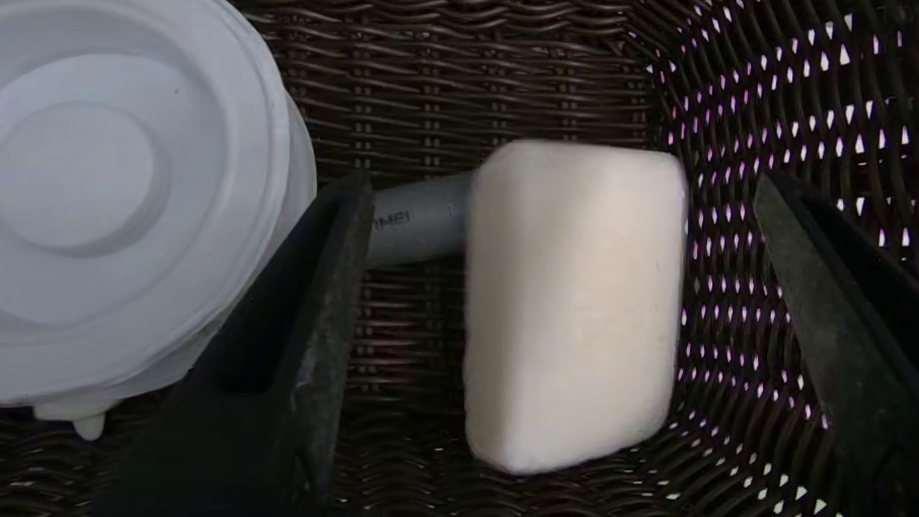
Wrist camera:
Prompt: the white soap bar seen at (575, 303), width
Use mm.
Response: roughly 61 millimetres

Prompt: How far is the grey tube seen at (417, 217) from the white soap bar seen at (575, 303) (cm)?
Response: roughly 5.7 centimetres

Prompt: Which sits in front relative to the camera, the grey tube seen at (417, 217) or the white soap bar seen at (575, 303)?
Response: the white soap bar

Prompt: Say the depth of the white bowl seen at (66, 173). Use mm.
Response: roughly 163 millimetres

